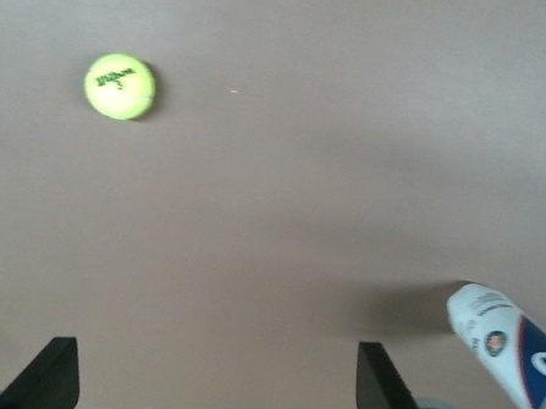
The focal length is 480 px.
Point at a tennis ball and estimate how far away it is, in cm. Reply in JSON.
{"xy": [117, 83], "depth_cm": 47.8}
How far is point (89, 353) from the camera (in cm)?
61.7
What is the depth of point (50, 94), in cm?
53.9
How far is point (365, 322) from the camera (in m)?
0.611
